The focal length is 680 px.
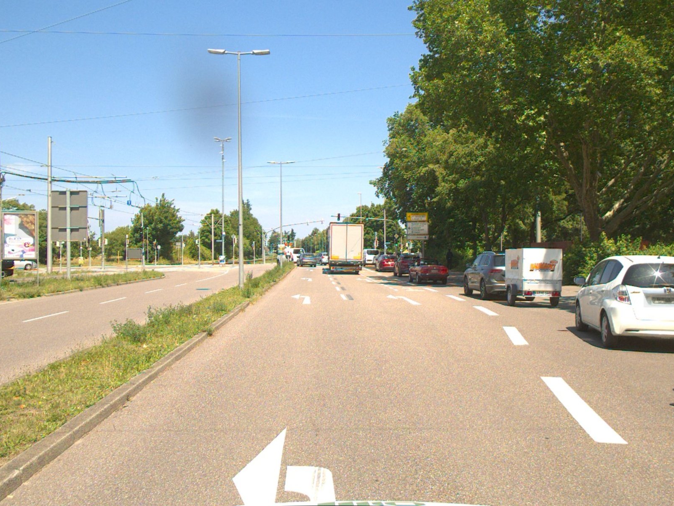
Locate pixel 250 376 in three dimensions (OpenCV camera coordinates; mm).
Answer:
(-1076, 1461, 8480)

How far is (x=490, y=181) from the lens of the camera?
46.9 meters

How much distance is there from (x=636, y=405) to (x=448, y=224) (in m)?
55.3

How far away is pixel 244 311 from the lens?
18.0 metres

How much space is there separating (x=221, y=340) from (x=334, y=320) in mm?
4130

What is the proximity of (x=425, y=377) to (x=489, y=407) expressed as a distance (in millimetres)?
1634

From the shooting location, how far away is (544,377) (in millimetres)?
8527

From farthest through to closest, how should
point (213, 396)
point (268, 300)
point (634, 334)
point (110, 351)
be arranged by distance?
point (268, 300) > point (634, 334) > point (110, 351) > point (213, 396)

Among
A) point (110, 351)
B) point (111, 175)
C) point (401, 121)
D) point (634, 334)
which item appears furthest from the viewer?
point (401, 121)

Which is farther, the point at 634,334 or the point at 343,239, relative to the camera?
the point at 343,239

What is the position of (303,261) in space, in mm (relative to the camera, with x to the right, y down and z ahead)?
(-3483, 826, 71693)

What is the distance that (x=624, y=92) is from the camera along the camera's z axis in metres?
29.9

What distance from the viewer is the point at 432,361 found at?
31.6 feet

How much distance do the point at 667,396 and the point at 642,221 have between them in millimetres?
35467

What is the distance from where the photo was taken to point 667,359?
33.4 ft

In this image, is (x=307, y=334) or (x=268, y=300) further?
(x=268, y=300)

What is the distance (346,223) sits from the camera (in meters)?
51.1

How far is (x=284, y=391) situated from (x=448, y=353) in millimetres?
3625

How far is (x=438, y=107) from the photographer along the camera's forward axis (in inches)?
1422

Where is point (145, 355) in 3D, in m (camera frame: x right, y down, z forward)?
(-2.78, 1.42, 9.88)

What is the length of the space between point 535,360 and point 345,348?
9.77 ft

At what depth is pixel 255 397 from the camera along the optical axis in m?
7.26

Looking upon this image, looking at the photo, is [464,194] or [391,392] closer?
[391,392]
